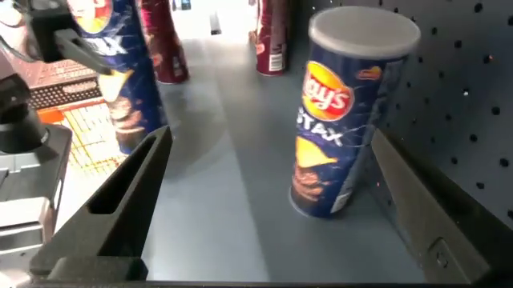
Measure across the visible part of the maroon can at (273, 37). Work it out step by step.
Physical size ≈ 5.4 cm
Edge pixels: (257, 36), (286, 38)
Apparent size = √((286 − 257)² + (38 − 36)²) = 29 px
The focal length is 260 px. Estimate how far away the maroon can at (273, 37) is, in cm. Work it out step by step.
Distance from the camera = focal length × physical size ÷ apparent size = 260 × 5.4 ÷ 29 = 48.4 cm
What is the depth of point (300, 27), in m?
0.448
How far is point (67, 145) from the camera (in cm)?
55.1
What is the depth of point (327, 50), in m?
0.174
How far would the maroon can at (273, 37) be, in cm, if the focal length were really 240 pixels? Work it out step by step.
Distance from the camera = focal length × physical size ÷ apparent size = 240 × 5.4 ÷ 29 = 44.7 cm
